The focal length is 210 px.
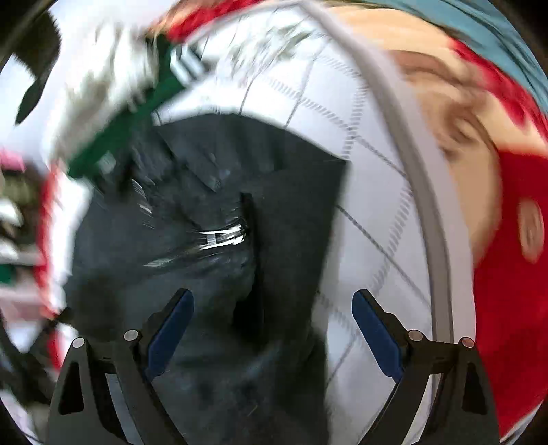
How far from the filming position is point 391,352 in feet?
0.20

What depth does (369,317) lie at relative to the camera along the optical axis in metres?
0.09

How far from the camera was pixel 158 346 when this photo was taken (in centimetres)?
6.7

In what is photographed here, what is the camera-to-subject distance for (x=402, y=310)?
0.450 feet

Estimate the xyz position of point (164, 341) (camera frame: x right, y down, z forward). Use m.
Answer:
(-0.046, 0.047, 0.073)

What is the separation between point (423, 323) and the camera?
0.13m

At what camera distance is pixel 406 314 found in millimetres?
135

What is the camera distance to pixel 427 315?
12.8cm

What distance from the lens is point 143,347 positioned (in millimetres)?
62

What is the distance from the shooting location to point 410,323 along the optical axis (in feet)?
0.43

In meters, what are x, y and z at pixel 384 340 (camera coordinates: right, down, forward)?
(0.046, 0.045, 0.069)

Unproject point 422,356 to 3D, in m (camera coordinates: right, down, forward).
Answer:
(0.055, 0.046, 0.053)
